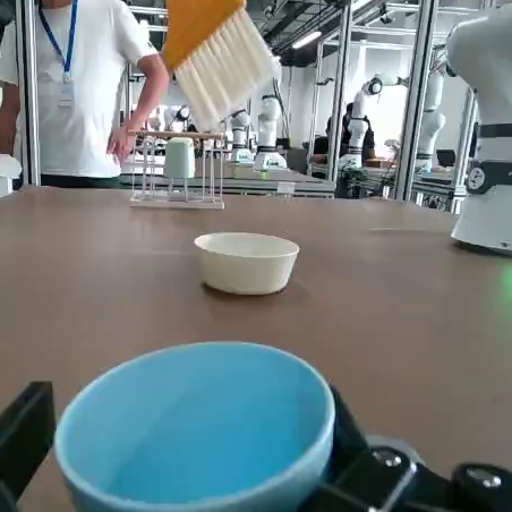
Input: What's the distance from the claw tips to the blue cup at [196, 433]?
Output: 1.5 centimeters
